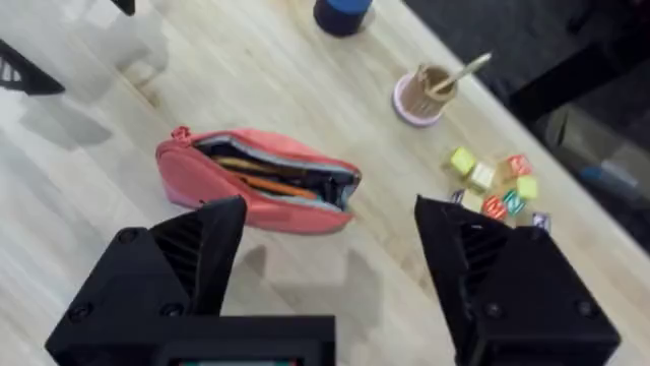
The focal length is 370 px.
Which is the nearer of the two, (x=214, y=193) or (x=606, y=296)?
(x=214, y=193)

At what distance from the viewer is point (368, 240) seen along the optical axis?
0.49 m

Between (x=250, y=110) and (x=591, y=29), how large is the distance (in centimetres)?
224.1

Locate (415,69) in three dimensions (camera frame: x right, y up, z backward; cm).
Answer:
(13.3, 16.7, -57.3)

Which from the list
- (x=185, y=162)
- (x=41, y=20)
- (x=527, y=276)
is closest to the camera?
(x=527, y=276)

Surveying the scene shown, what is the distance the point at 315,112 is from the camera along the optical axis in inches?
20.24

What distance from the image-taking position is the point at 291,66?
52.3 cm

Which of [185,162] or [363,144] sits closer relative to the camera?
[185,162]

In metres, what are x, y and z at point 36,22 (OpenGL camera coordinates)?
(-0.357, 0.189, -0.452)

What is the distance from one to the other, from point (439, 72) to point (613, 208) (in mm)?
1662

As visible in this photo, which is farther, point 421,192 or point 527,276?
point 421,192

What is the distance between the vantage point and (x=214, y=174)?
371 millimetres

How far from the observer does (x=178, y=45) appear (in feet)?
1.61

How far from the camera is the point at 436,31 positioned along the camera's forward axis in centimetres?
172.9

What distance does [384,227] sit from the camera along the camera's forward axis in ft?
1.63

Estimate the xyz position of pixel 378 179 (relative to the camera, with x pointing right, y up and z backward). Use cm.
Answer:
(6.7, -0.2, -51.2)

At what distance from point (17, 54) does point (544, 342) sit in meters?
0.40

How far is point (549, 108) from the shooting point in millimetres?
1497

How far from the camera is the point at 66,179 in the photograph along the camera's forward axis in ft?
1.38

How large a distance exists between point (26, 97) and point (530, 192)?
656 millimetres

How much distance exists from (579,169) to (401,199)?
1.53 m

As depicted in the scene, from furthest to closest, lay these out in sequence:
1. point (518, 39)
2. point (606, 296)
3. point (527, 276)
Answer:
point (518, 39) → point (606, 296) → point (527, 276)

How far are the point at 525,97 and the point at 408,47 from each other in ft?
4.04
